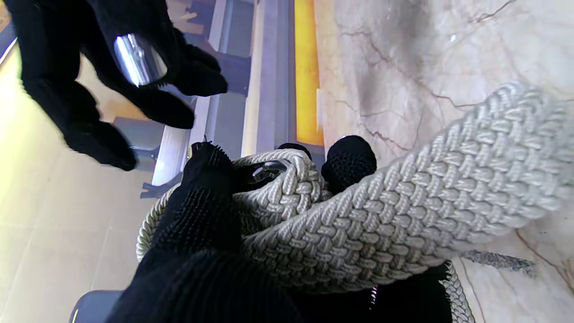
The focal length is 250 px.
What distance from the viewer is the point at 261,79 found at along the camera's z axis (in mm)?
572

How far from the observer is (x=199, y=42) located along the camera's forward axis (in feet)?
1.876

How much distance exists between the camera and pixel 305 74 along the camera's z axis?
614 mm

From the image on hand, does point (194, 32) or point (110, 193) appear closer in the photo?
point (110, 193)

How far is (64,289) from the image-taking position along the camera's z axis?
0.337 m

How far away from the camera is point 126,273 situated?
363 millimetres

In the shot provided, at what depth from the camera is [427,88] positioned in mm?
223

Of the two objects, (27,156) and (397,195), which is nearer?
(397,195)

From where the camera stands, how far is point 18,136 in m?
0.398

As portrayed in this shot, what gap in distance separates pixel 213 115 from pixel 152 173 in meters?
0.166

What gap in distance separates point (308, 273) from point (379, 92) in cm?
29.4

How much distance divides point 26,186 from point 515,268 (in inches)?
22.84

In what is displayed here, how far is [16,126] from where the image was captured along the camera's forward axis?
1.325 ft

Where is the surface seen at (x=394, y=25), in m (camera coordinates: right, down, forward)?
(0.132, -0.166, 0.281)

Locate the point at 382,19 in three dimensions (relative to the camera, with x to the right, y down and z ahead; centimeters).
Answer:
(13.0, -19.1, 31.0)

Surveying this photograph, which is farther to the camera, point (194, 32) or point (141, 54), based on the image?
point (194, 32)

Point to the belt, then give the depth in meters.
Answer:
(381, 211), 0.075 meters

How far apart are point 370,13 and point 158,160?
416 mm
